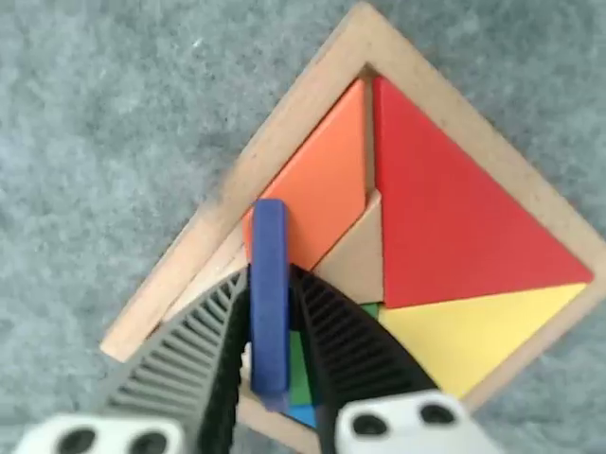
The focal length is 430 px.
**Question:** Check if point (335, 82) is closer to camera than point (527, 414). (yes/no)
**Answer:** Yes

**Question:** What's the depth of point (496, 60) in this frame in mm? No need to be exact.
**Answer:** Roughly 123 mm

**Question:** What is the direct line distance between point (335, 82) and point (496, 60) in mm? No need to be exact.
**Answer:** Roughly 49 mm

